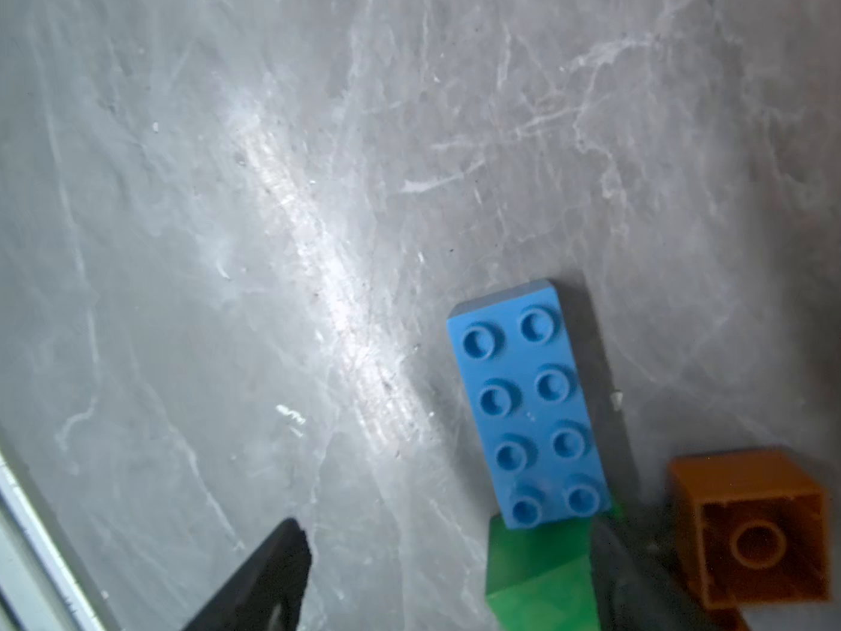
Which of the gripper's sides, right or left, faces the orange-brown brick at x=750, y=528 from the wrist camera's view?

right

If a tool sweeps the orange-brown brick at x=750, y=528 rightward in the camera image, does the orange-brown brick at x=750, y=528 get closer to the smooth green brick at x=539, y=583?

no

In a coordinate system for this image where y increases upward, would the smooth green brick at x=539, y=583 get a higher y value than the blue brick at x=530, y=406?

no

